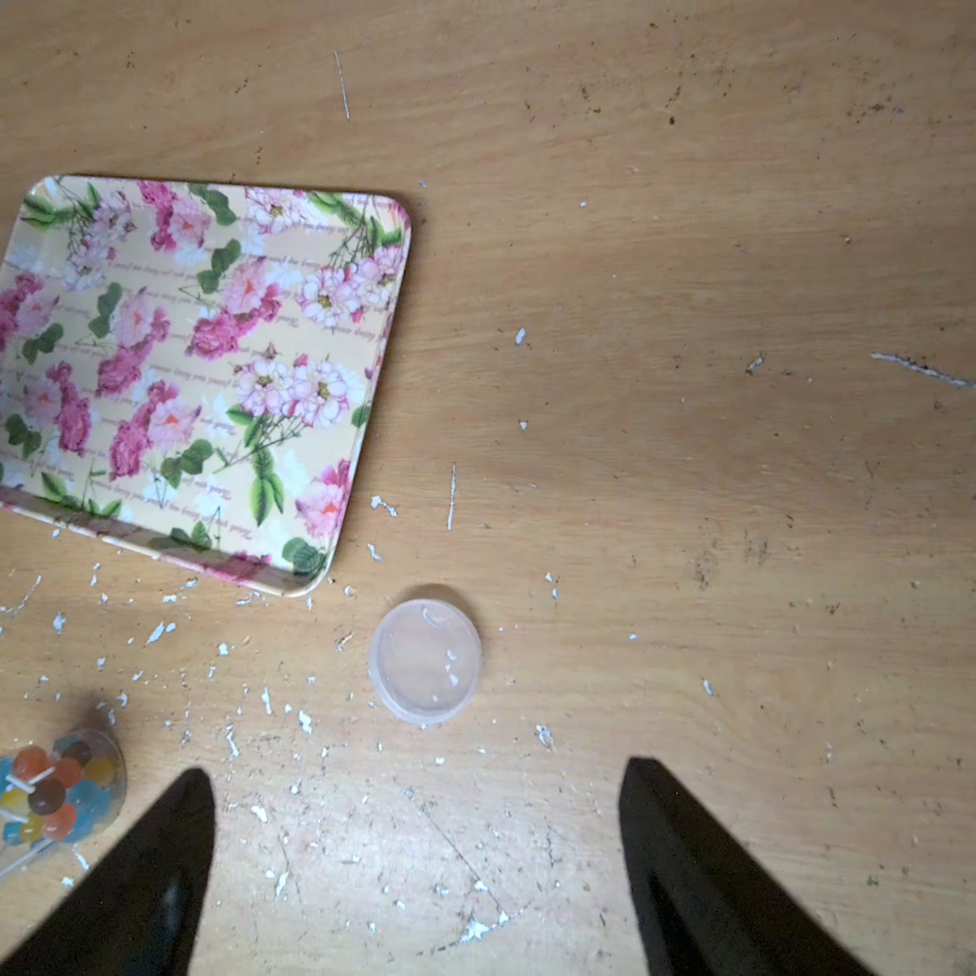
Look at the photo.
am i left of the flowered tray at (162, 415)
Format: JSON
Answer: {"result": false}
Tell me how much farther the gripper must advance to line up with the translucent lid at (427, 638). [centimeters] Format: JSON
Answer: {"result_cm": 15}
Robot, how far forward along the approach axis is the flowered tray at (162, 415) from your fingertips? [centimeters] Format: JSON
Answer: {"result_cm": 25}
